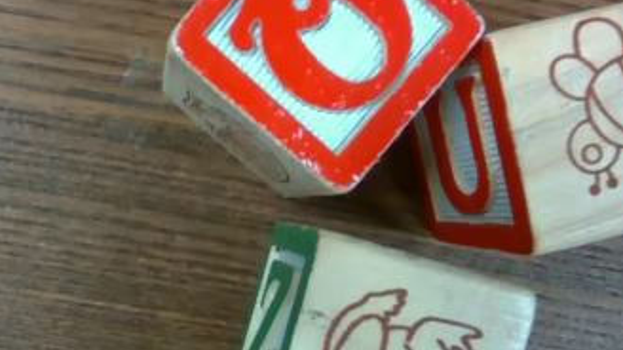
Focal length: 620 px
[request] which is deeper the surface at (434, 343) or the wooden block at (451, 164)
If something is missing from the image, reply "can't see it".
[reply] the wooden block at (451, 164)
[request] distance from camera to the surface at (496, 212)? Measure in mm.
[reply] 92 millimeters
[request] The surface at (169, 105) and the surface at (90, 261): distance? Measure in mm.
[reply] 30 millimeters
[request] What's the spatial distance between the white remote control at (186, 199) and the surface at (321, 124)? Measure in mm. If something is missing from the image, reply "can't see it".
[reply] can't see it
